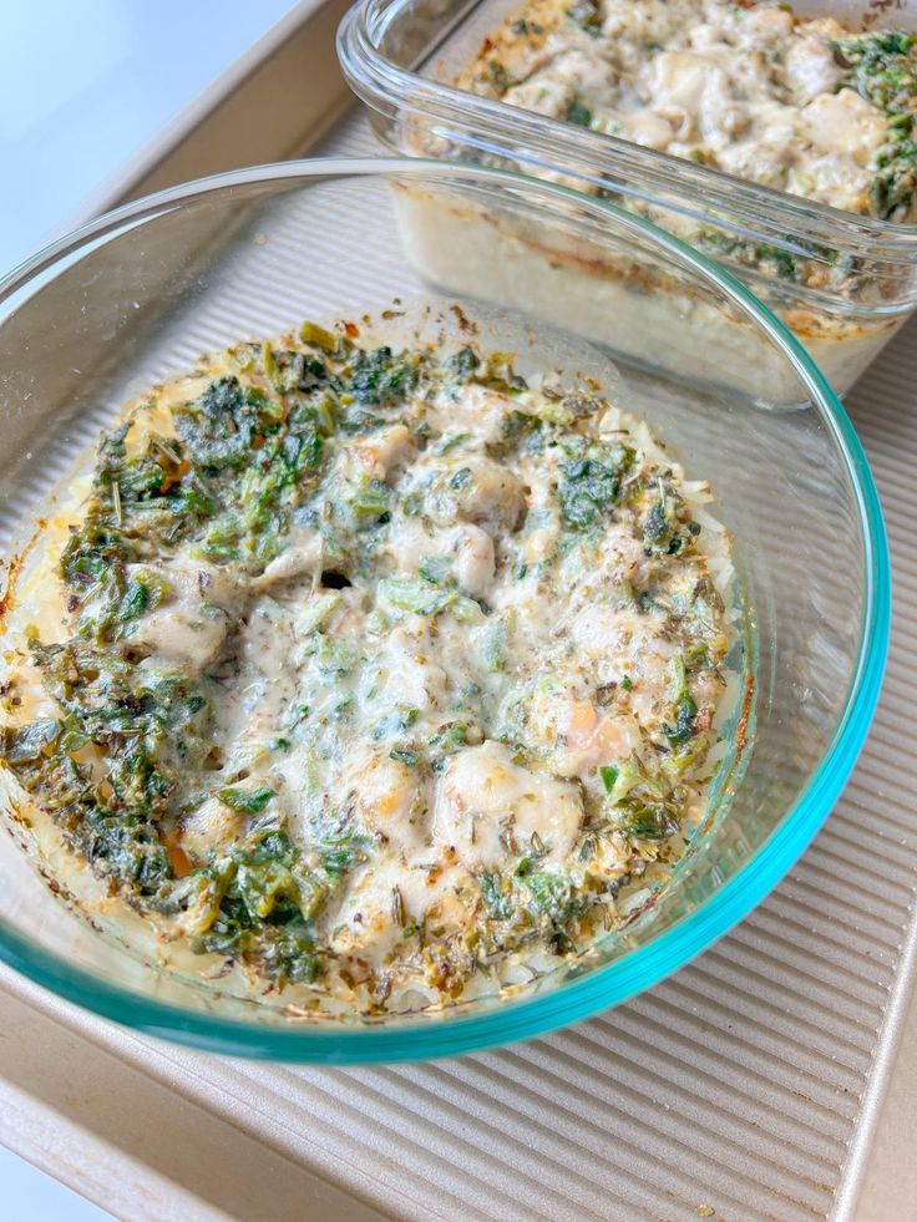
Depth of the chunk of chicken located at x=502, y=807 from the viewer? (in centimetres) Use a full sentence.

The camera is separated from the chunk of chicken located at x=502, y=807 by 32.9 cm.

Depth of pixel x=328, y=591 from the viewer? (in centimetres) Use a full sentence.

The camera is separated from pixel x=328, y=591 by 37.4 cm.

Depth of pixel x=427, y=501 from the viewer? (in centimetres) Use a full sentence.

The camera is separated from pixel x=427, y=501 by 38.4 cm.

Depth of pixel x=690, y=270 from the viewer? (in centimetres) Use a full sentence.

The camera is separated from pixel x=690, y=270 by 39.6 cm.

